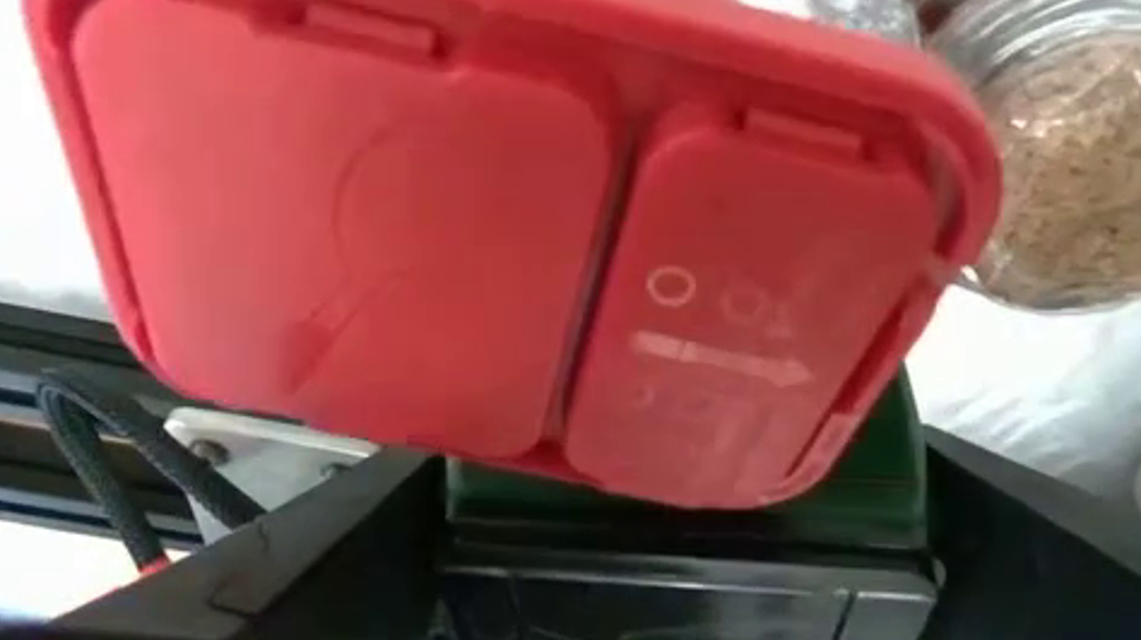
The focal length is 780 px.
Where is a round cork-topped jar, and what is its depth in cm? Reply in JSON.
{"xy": [1120, 49], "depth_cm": 6.8}
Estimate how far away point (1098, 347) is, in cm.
16.3
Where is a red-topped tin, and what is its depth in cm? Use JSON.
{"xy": [538, 212], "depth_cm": 5.1}
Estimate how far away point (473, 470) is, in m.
0.082
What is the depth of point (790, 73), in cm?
4.5
